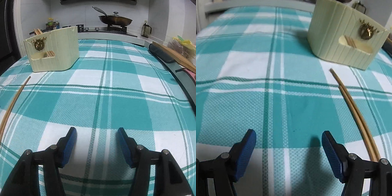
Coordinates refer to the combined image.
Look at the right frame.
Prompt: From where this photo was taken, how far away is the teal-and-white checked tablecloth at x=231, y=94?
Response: 0.136 meters

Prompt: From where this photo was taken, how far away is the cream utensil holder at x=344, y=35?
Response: 0.181 meters

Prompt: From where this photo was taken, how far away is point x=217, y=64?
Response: 0.165 meters

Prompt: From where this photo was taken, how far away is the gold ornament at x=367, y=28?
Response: 0.161 meters

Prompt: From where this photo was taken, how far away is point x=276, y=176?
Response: 0.094 meters

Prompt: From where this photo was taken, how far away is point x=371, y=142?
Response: 0.136 meters

